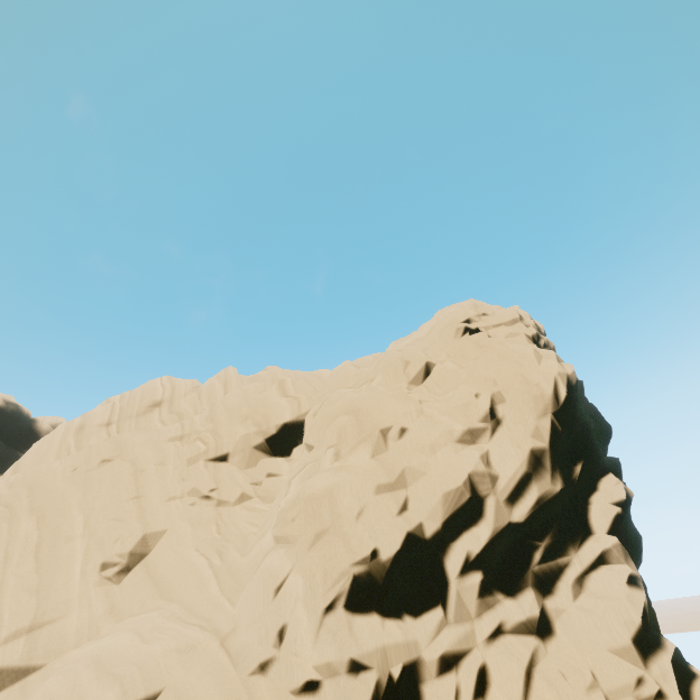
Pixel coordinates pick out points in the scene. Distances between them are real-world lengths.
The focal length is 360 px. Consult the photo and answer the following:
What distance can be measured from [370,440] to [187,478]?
10.5m

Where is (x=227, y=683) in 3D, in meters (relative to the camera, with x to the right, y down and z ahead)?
(-2.93, 8.01, 8.49)

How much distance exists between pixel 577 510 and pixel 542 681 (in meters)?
4.84

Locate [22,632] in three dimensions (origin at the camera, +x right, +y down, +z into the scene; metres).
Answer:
(-9.78, 8.49, 10.60)

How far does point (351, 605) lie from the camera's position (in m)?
9.55

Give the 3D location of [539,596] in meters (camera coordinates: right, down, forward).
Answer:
(5.43, 7.13, 10.30)

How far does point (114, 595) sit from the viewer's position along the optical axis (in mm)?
12496

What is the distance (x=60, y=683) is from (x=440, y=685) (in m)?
9.37

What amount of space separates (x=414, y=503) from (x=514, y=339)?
9.23m

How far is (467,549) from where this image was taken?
10218mm

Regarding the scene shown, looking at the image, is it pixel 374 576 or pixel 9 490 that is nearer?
pixel 374 576

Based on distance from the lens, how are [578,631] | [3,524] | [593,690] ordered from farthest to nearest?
1. [3,524]
2. [578,631]
3. [593,690]

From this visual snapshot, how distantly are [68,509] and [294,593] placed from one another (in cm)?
1213

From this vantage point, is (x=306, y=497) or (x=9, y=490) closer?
(x=306, y=497)

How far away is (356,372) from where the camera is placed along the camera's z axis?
19.1m

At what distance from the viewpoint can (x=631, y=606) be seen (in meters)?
9.84

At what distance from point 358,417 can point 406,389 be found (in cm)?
226

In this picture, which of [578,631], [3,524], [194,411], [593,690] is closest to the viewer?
[593,690]

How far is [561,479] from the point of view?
11.7 metres

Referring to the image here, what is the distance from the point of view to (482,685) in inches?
355

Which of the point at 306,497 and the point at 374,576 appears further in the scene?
the point at 306,497

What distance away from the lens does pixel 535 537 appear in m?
10.9

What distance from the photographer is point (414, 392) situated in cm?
1433
